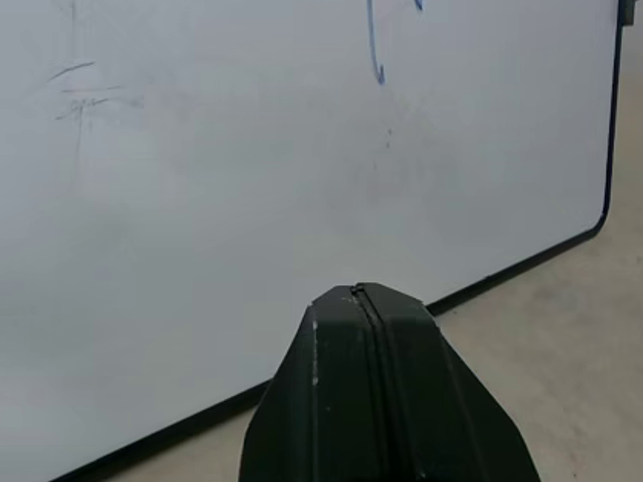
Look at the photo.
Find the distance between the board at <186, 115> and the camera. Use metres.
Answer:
0.148 m.
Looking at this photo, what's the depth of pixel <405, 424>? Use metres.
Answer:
0.062 m.
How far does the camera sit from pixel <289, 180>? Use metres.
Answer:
0.171 m.
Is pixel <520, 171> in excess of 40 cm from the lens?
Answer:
Nope.
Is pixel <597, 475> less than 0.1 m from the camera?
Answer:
Nope.
